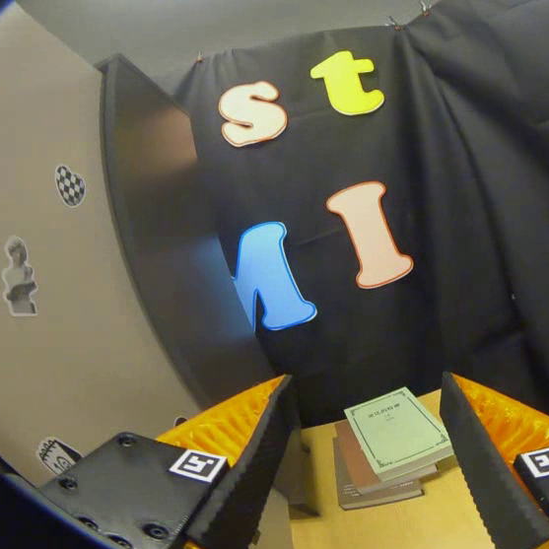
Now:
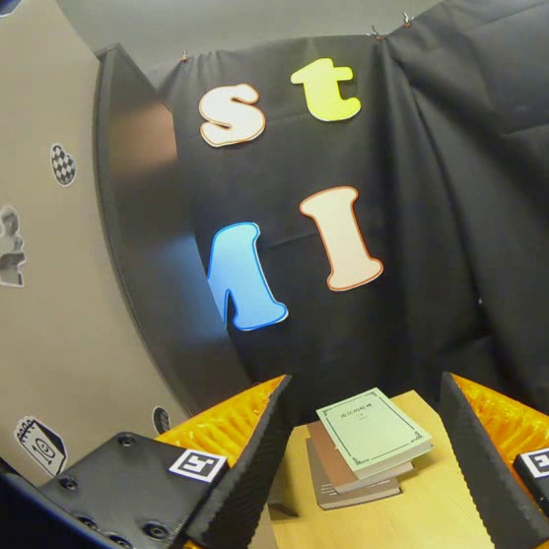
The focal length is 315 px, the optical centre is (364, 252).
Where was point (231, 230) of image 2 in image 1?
[257, 230]
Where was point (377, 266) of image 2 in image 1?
[407, 262]
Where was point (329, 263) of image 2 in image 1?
[358, 261]
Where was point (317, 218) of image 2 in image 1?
[345, 215]
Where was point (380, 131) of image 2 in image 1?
[407, 124]
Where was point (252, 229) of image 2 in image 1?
[279, 228]
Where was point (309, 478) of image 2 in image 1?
[333, 479]
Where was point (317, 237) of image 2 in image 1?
[345, 234]
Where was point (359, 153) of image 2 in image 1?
[385, 146]
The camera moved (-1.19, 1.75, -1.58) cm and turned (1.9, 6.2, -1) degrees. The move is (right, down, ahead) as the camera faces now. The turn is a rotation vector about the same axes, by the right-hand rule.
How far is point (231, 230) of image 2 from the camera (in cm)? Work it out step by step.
In image 1: (257, 230)
Lens distortion: too large to triangulate
Depth by eye: about 73.4 cm
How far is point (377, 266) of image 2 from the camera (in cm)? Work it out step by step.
In image 1: (407, 262)
Lens distortion: small
With the camera's turn undone = (407, 262) rotated by (-1.9, -6.2, 1) degrees = (372, 273)
Disparity in y = 273 - 266 = 7 px, too small to triangulate
Depth by eye: about 84.7 cm
